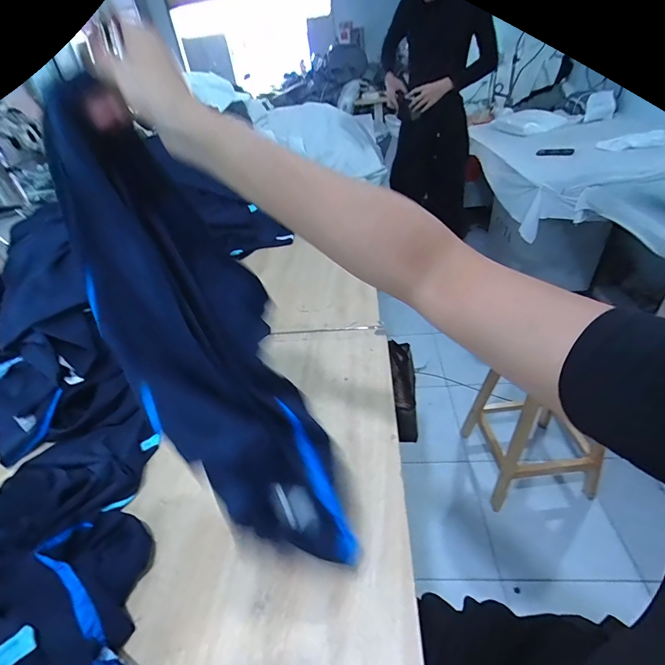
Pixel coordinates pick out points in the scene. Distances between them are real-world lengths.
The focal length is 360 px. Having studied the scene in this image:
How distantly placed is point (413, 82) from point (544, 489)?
182.1 cm

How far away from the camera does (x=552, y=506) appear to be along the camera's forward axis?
4.041ft

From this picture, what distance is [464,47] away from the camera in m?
1.429

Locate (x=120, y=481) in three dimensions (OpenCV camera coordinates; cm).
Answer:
(-33.2, 23.4, 56.9)

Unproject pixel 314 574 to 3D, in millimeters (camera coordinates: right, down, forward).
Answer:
(-24, 311, 467)

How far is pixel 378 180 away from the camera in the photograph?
5.492ft

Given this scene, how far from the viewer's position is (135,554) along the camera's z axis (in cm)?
50.6

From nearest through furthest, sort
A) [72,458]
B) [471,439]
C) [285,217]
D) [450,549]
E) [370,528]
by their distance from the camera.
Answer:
[285,217] < [370,528] < [72,458] < [450,549] < [471,439]

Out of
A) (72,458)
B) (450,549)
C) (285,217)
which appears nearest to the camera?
(285,217)

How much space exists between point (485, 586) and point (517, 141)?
5.991 feet

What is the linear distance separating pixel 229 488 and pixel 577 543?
123.3 cm

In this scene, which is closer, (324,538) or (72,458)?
(324,538)

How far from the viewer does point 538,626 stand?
1.489 ft

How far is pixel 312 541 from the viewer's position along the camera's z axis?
45.4 cm

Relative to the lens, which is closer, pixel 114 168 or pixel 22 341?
pixel 114 168

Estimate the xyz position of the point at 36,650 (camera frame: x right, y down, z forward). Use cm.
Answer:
(-31.2, 33.6, 38.3)

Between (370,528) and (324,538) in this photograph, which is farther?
(370,528)

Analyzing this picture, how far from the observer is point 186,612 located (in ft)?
1.501

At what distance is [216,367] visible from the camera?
0.434m

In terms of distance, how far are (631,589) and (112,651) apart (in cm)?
130.0

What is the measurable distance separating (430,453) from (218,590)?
44.18 inches

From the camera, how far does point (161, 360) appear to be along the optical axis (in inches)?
16.13

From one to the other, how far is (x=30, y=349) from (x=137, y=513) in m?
0.367
